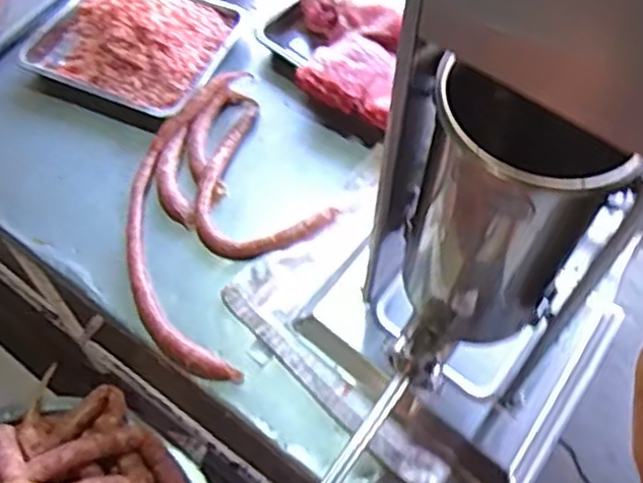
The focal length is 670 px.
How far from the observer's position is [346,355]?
844 millimetres

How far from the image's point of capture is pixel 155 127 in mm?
978

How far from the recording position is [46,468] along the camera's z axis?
0.851 meters

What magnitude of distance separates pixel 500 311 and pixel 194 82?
0.581 meters

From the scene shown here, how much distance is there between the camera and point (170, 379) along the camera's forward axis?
178.9 centimetres

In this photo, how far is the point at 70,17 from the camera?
3.477 feet

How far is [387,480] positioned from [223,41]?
0.663m

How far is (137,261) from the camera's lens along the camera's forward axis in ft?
2.811

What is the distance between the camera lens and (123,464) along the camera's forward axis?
88.0 centimetres

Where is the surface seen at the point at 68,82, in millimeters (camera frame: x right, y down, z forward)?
(-383, -245, 998)

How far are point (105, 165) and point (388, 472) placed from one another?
534 mm

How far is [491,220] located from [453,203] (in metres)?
0.035

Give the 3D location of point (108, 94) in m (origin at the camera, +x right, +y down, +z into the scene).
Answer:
(-0.319, -0.225, 0.986)

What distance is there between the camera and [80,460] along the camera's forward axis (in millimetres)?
867

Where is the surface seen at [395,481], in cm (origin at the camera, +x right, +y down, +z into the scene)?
(7.8, 23.9, 77.3)

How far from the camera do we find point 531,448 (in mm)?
760
